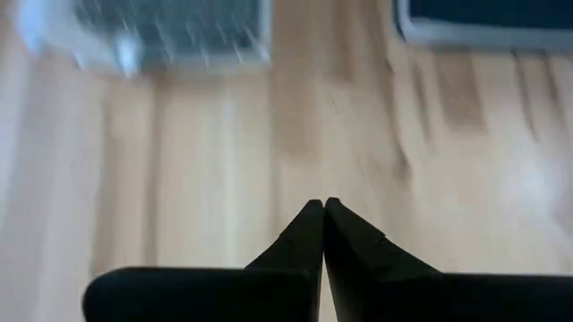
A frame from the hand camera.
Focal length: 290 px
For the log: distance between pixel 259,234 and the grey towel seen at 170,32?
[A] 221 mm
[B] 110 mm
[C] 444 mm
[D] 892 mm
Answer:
A
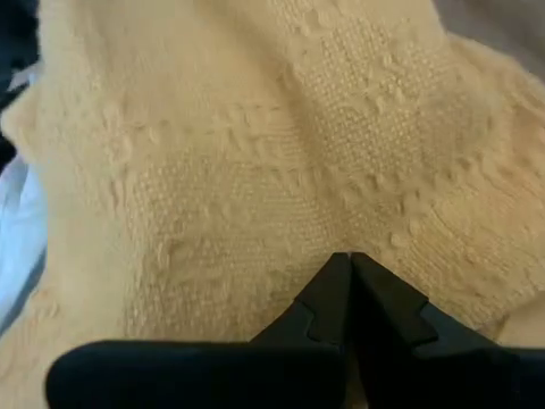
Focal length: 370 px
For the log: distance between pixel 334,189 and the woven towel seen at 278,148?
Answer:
21 mm
